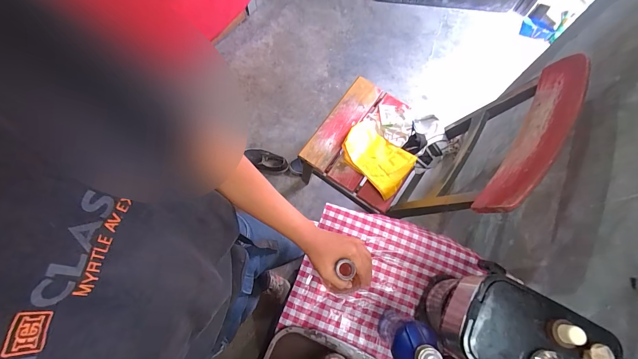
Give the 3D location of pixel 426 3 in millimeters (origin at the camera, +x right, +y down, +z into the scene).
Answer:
(621, -1018, 1664)

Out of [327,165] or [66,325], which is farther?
[327,165]

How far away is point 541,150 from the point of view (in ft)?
1.816

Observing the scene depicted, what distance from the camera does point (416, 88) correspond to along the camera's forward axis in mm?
1572

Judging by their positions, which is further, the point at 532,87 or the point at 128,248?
the point at 532,87

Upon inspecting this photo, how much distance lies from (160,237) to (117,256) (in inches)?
2.03

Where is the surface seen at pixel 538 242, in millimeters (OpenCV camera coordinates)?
(516, 147, 676)

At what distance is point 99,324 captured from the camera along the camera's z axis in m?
0.231

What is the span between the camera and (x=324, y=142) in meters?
1.046

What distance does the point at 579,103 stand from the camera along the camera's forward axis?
557mm

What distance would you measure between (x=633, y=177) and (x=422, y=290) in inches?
16.82

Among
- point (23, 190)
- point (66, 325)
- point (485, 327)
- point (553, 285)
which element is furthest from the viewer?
point (553, 285)

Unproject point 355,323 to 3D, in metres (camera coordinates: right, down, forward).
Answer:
(0.081, 0.319, 0.636)

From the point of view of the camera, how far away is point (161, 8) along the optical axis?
1.472 meters

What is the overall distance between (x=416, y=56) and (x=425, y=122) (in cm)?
80.4

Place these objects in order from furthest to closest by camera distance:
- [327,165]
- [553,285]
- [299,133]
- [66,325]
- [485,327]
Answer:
[299,133] > [327,165] > [553,285] > [485,327] > [66,325]

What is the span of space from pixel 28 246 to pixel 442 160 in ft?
4.889

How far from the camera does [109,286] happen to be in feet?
0.756

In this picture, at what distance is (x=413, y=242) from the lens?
0.681 meters

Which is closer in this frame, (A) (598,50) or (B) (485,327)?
(B) (485,327)

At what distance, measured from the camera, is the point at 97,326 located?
0.230 metres

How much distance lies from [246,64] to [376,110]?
956mm

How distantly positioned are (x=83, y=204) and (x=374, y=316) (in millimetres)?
599
